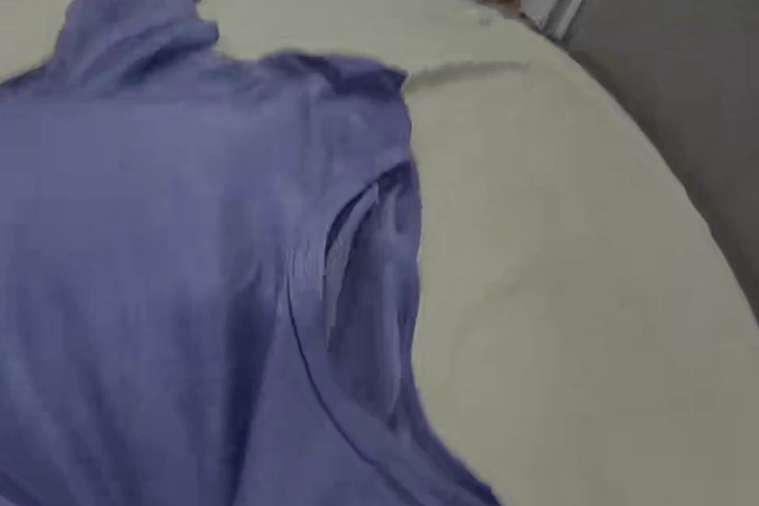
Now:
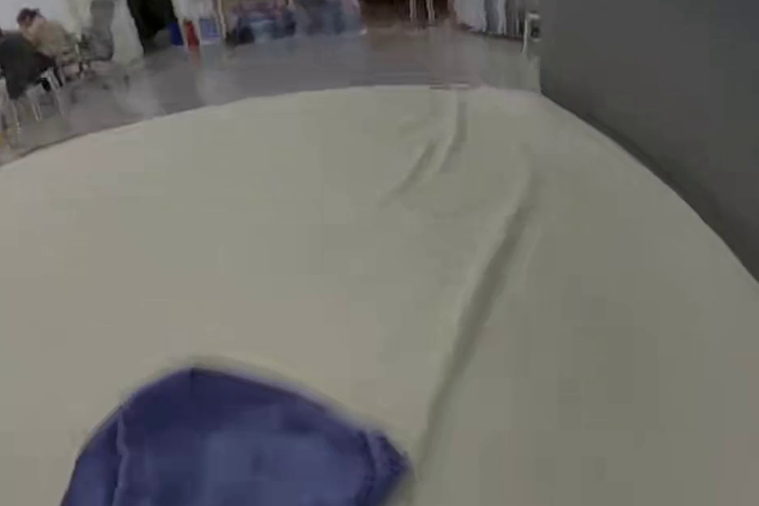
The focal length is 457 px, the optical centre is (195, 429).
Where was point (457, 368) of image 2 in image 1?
[432, 72]
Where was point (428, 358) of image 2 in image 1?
[410, 60]
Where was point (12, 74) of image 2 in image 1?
out of view
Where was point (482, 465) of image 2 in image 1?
[445, 107]
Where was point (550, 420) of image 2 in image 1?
[503, 122]
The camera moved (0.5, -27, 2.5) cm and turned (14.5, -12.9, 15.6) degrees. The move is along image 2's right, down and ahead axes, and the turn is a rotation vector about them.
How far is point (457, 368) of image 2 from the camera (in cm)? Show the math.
Same point in image 1: (432, 72)
Lens distortion: too large to triangulate
Estimated depth ≈ 32.0 cm
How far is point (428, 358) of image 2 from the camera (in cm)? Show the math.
Same point in image 1: (410, 60)
Lens distortion: too large to triangulate
Estimated depth ≈ 33.3 cm
